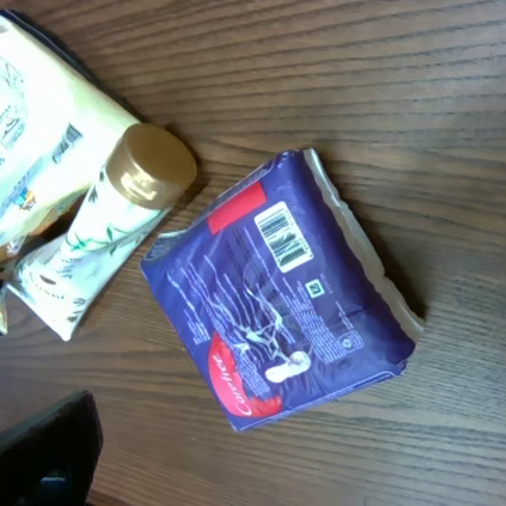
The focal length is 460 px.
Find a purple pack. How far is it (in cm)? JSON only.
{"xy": [297, 323], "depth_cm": 23.8}
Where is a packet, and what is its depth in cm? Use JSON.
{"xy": [54, 125], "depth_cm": 29.2}
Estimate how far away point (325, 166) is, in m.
0.271
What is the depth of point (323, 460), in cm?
33.3
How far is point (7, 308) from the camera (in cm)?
41.6
